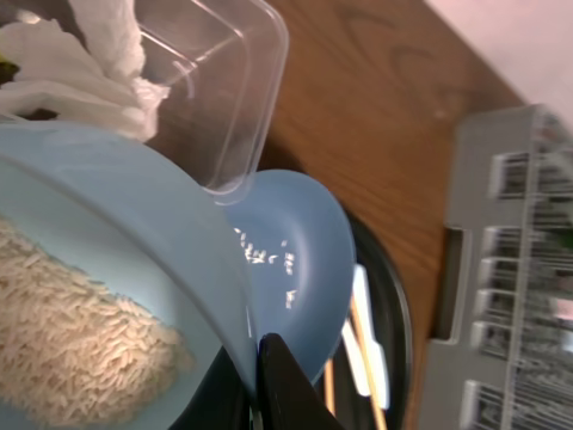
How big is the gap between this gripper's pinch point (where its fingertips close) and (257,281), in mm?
253

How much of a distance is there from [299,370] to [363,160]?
399mm

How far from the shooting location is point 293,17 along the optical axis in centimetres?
38.7

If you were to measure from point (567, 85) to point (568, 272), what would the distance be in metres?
0.303

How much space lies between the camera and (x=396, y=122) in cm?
49.0

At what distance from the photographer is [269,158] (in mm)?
370

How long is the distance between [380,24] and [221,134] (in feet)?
0.875

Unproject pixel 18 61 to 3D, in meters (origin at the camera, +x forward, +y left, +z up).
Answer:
(0.222, 0.163, 0.094)

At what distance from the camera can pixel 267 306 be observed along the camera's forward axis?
0.355m

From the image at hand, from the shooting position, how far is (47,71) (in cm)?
22.5

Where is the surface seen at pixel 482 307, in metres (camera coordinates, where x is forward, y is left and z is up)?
(0.489, -0.237, -0.113)

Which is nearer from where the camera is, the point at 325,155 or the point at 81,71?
the point at 81,71

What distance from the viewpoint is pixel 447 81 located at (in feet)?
1.839

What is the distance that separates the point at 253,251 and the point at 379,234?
0.612ft

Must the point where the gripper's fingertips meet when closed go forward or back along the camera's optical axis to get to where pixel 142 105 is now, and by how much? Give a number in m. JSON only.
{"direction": "forward", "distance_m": 0.165}

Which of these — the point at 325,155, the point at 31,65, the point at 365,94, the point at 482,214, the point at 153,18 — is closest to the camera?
the point at 31,65

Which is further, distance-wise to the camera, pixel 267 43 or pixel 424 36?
pixel 424 36

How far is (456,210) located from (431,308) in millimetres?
137

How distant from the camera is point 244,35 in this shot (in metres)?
0.351

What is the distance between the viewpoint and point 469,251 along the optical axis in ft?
1.699

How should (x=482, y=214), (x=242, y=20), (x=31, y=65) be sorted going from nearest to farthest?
(x=31, y=65) < (x=242, y=20) < (x=482, y=214)

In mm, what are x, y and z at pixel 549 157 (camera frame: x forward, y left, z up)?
(582, -374, 83)

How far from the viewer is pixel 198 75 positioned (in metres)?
0.322

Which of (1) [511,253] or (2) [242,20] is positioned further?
(1) [511,253]

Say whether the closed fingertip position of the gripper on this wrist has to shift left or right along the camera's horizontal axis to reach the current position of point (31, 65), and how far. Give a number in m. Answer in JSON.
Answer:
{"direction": "left", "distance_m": 0.145}

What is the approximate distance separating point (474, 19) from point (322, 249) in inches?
16.29

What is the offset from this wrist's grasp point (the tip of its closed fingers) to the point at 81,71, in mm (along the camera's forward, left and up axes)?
(138, 120, 124)
